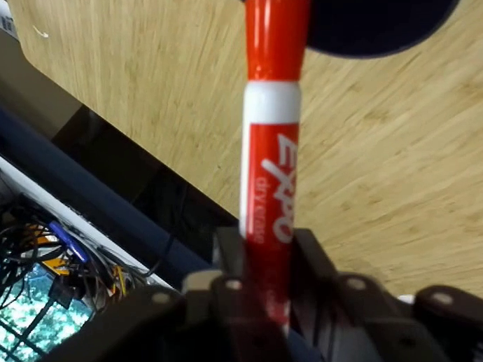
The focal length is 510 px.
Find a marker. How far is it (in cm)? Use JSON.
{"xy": [278, 7], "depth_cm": 13.3}
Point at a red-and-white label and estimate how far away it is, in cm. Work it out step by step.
Pixel: (273, 136)
Endpoints: (245, 221), (292, 224)
Span in pixels = sqrt((292 - 245)^2 + (224 - 221)^2) = 47 px
True span: about 1.4 cm
Distance from the camera = focal length * true span / span in pixels = 510 * 1.4 / 47 = 15.2 cm
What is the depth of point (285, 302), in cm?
15.7
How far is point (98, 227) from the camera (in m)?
0.860
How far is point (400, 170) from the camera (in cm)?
43.3
